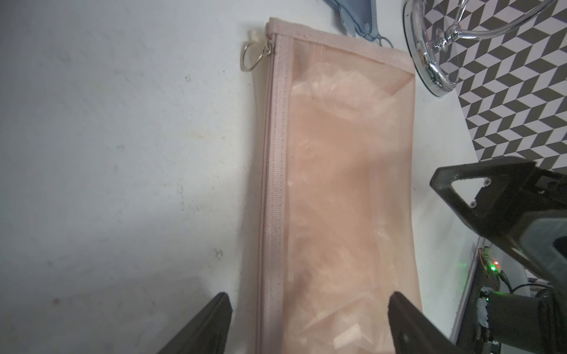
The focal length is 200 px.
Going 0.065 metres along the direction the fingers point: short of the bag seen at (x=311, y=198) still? No
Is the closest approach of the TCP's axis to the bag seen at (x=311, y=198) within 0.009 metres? No
